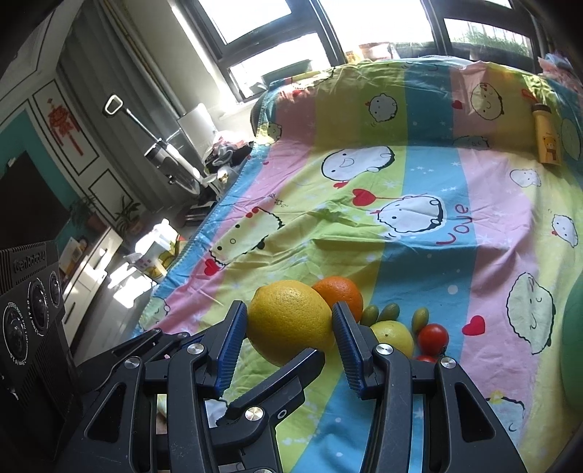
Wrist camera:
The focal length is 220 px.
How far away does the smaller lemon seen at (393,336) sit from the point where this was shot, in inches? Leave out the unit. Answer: 6.3
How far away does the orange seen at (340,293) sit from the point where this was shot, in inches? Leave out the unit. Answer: 8.4
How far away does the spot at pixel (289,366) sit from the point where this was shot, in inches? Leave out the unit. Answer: 3.4
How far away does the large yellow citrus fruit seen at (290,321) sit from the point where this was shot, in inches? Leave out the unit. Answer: 4.3
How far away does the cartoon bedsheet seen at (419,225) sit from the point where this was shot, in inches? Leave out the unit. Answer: 10.3
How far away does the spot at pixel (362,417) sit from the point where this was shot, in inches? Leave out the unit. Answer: 6.3
